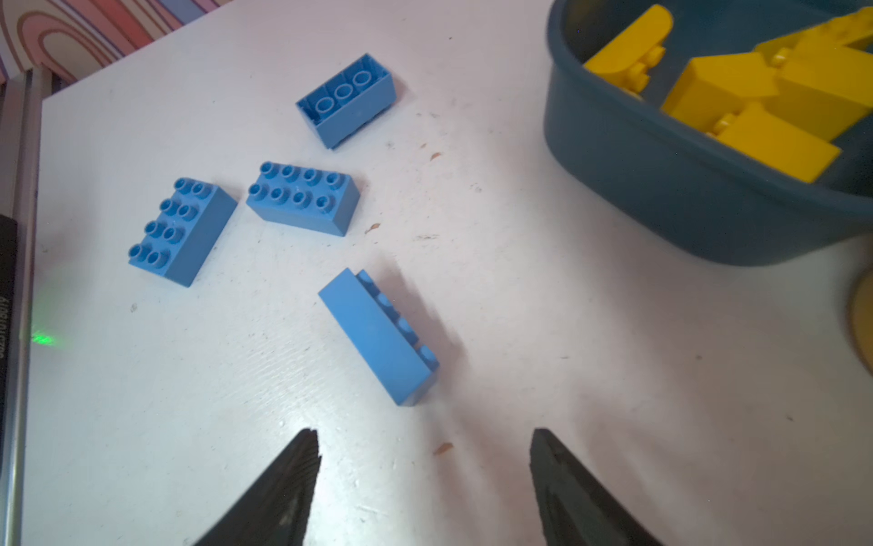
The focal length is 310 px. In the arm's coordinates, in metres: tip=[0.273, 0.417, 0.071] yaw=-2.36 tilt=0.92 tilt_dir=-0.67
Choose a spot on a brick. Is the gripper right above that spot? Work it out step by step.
Brick: pixel (378, 336)
Going straight down, the gripper lands at: (433, 439)
Offset right in the picture ≈ -0.020 m
Offset up in the picture ≈ 0.040 m
Picture right, in the arm's axes = (cos(yaw), sin(yaw)) = (cos(-2.36), sin(-2.36)) = (-0.710, -0.704)
Picture up, in the arm's axes = (-sin(yaw), cos(yaw)) = (0.704, -0.710)
Move = offset right * picture right + offset up * picture up = -0.020 * (-0.710, -0.704) + 0.040 * (0.704, -0.710) = (0.042, -0.014) m
New position = tip + move = (0.273, 0.417) + (0.042, -0.014) = (0.315, 0.403) m
Length of the move = sqrt(0.042^2 + (-0.014)^2) = 0.044 m
Lined up (within 0.02 m)? 0.044 >= 0.02, so no
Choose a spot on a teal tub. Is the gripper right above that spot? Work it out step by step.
Teal tub: pixel (638, 189)
Going straight down, the gripper lands at: (433, 439)
Offset right in the picture ≈ 0.104 m
Offset up in the picture ≈ 0.099 m
Picture right, in the arm's axes = (cos(yaw), sin(yaw)) = (cos(-2.36), sin(-2.36)) = (-0.710, -0.704)
Picture up, in the arm's axes = (-sin(yaw), cos(yaw)) = (0.704, -0.710)
Move = offset right * picture right + offset up * picture up = 0.104 * (-0.710, -0.704) + 0.099 * (0.704, -0.710) = (-0.004, -0.144) m
New position = tip + move = (0.273, 0.417) + (-0.004, -0.144) = (0.269, 0.273) m
Length of the move = sqrt((-0.004)^2 + (-0.144)^2) = 0.144 m
Lined up (within 0.02 m)? 0.144 >= 0.02, so no
